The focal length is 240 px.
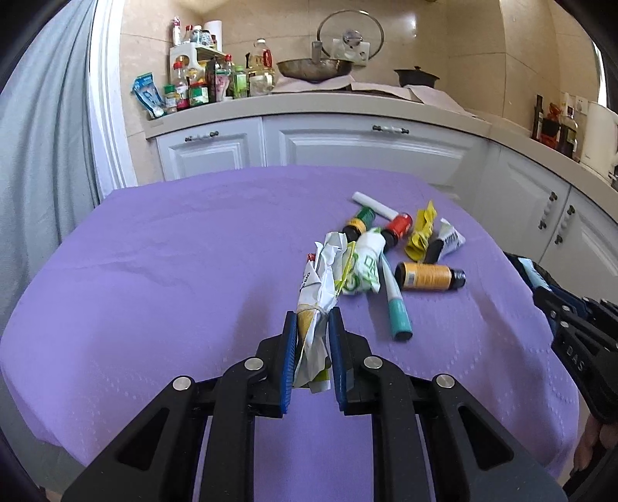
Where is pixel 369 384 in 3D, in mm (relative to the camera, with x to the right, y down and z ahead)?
(19, 42, 71)

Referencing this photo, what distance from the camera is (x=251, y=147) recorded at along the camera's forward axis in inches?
25.88

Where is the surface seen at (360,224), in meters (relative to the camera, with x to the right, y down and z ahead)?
(0.055, -0.040, 0.259)

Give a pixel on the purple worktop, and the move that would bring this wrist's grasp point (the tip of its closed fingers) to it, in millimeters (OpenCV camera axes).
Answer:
(174, 278), offset (-143, -15, 86)

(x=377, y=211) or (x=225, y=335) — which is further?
(x=377, y=211)

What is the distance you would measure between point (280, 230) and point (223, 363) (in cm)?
17.6

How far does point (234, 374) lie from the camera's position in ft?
0.228

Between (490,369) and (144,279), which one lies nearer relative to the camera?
(490,369)

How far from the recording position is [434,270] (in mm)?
194

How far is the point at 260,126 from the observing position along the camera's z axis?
616 millimetres

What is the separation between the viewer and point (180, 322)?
174mm

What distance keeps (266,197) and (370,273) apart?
0.238 meters

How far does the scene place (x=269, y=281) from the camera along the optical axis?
0.215m

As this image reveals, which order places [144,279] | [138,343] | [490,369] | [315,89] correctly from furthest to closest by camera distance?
1. [315,89]
2. [144,279]
3. [138,343]
4. [490,369]

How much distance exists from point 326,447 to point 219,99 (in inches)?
36.37

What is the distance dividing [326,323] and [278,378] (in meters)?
0.044

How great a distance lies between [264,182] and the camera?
1.344 ft

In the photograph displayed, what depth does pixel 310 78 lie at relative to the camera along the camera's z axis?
0.690 m
